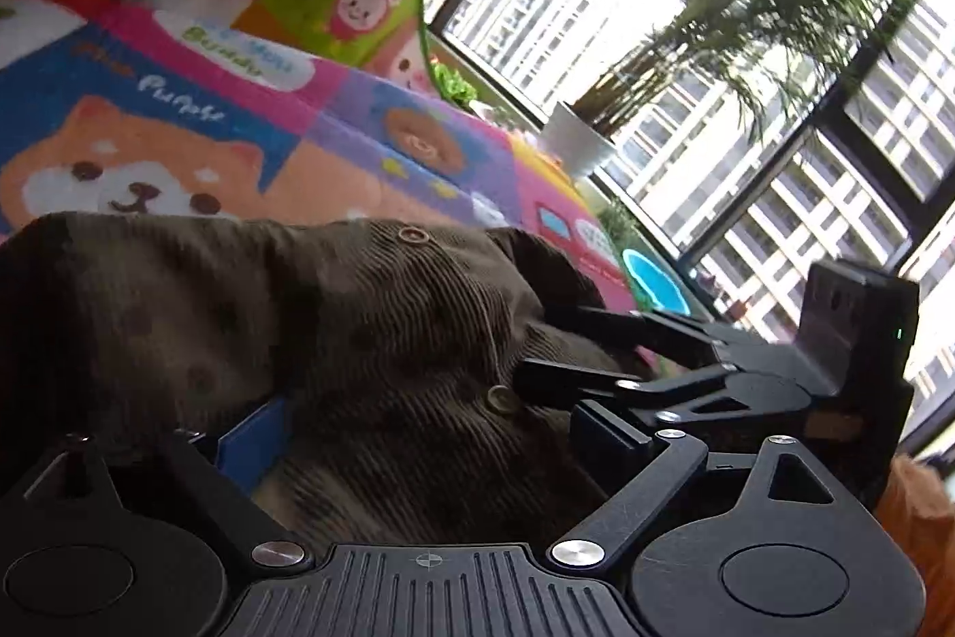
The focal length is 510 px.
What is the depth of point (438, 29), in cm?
282.8
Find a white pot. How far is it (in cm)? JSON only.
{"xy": [567, 139], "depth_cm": 188.8}
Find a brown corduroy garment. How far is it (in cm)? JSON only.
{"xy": [204, 314], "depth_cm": 13.5}
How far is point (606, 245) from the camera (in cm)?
52.6
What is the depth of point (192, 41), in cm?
32.8
